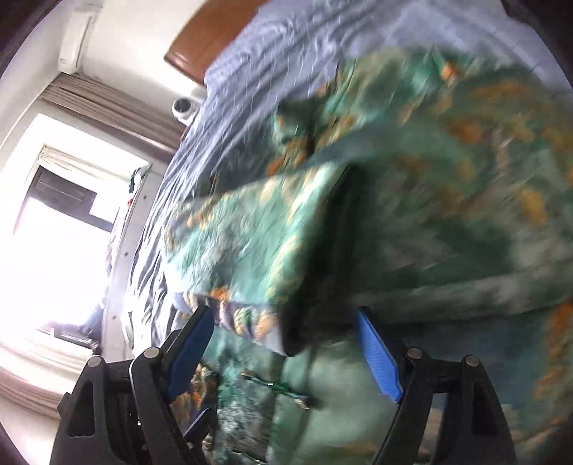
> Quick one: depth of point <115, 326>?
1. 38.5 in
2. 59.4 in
2
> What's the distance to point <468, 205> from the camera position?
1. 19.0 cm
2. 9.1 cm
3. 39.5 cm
2
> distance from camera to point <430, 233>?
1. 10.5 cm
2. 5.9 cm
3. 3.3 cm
1
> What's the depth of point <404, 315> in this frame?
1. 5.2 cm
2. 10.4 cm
2
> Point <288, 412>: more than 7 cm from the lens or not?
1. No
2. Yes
2
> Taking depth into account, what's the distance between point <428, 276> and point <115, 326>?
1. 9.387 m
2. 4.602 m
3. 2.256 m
3
